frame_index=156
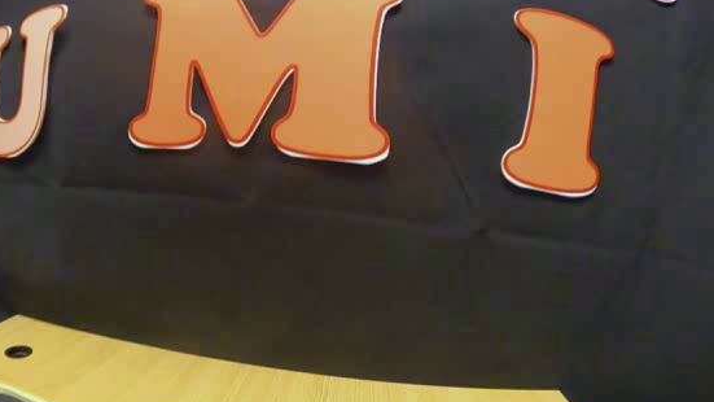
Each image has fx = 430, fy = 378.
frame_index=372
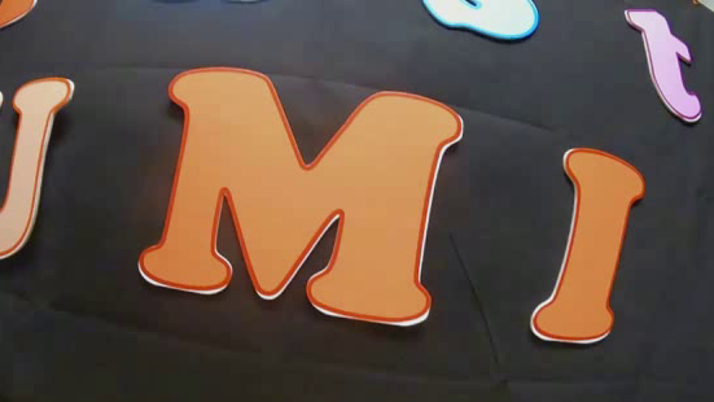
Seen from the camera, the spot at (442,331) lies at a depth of 18.5 in.
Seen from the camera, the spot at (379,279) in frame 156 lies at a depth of 21.9 in.
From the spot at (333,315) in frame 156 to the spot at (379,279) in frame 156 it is 3.6 in.
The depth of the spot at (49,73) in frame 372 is 18.3 in.
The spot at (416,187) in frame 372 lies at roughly 18.7 in from the camera.
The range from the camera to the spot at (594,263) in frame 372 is 19.8 in.
